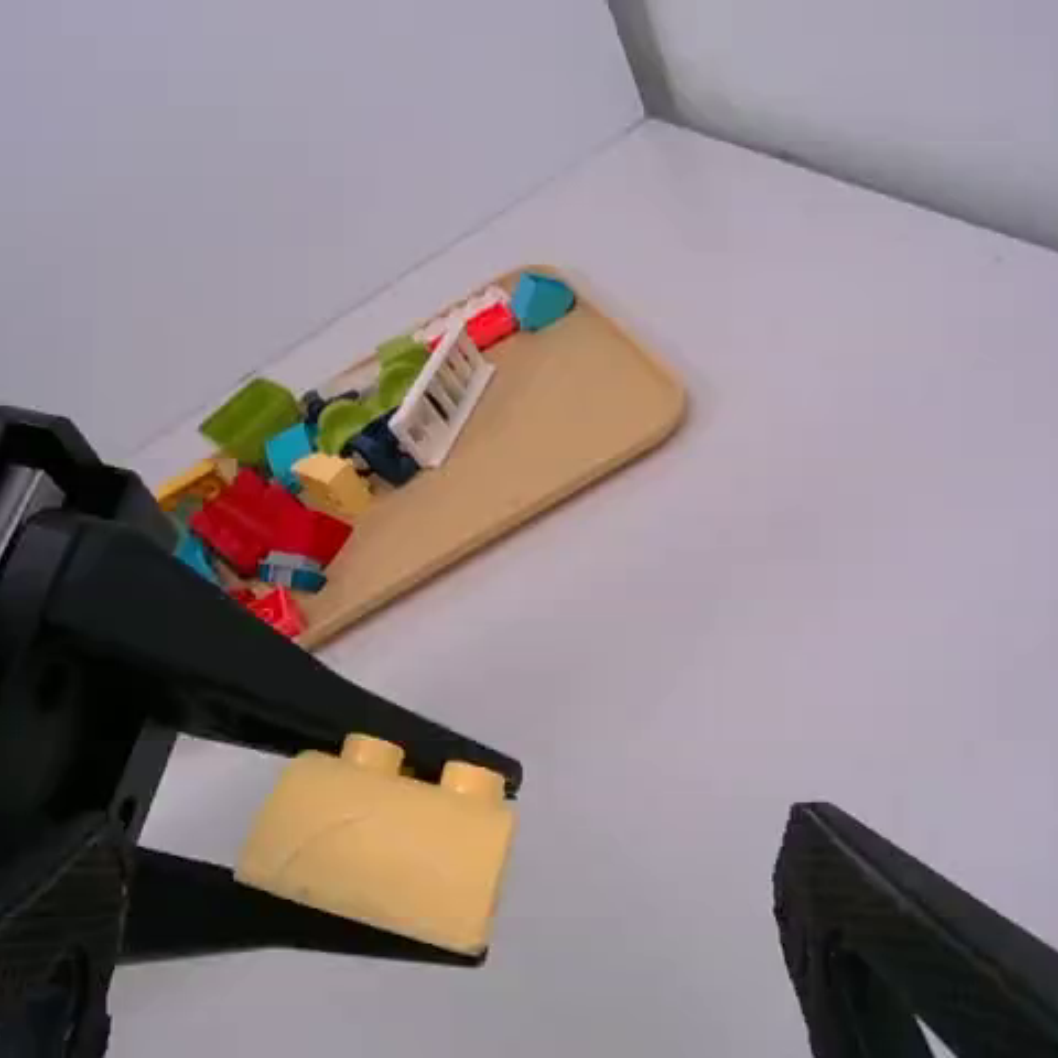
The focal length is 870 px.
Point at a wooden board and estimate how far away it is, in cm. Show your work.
Pixel: (578, 402)
Endpoints: (309, 625), (634, 344)
Size in pixels = sqrt((634 - 309)**2 + (625 - 344)**2) = 430 px
True size ~ 26.1 cm
Distance = focal length * true size / size in pixels = 870 * 26.1 / 430 = 52.8 cm
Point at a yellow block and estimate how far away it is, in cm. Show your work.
Pixel: (364, 843)
Endpoints: (268, 799), (503, 870)
Size in pixels = sqrt((503 - 268)**2 + (870 - 799)**2) = 245 px
True size ~ 3.5 cm
Distance = focal length * true size / size in pixels = 870 * 3.5 / 245 = 12.4 cm
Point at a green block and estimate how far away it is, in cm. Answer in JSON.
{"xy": [261, 408], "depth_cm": 64.4}
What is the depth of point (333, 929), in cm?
13.2
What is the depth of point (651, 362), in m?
0.51
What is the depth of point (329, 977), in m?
0.34
